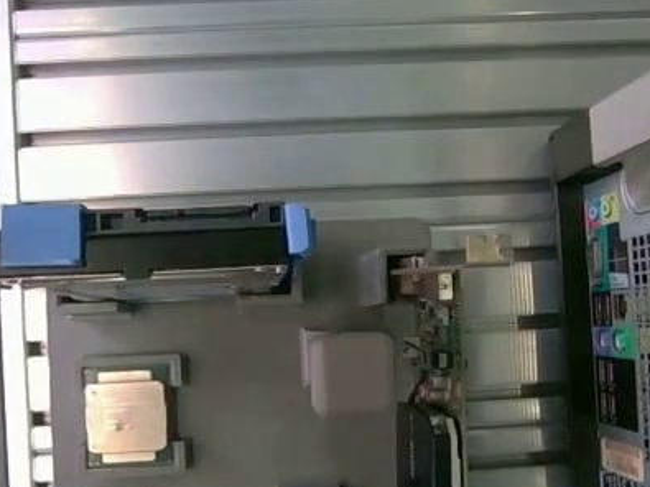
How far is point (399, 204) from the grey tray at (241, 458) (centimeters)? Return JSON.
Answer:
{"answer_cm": 17.0}
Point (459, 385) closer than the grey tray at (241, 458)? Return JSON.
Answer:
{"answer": true}
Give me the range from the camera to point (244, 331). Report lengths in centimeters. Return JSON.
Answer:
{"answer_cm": 35.7}
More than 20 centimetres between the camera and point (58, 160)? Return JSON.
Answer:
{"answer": true}
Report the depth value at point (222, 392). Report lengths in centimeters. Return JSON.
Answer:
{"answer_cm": 35.1}
